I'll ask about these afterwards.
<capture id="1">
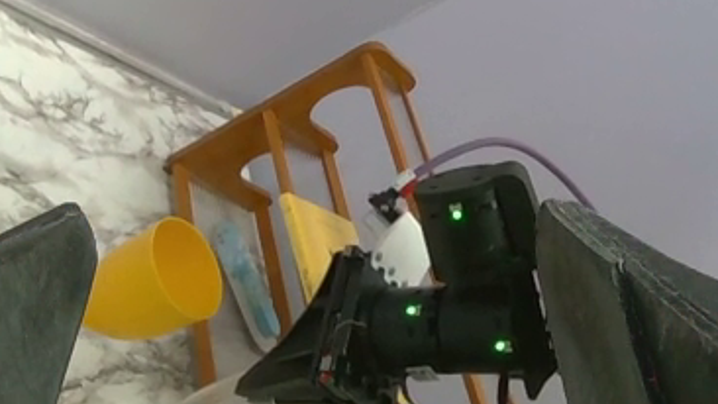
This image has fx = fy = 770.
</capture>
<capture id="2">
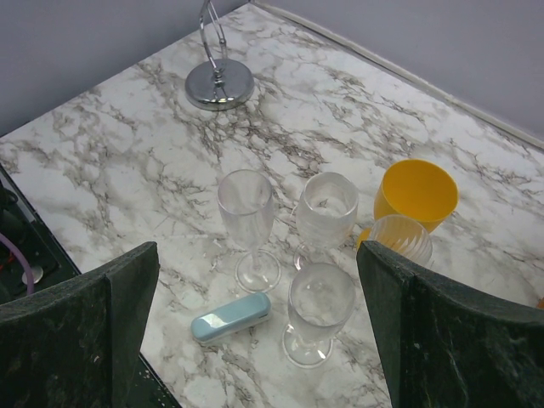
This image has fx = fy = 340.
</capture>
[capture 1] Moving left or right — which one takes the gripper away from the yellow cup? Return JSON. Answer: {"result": "right"}
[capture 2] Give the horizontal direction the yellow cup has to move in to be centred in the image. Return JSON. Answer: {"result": "left"}
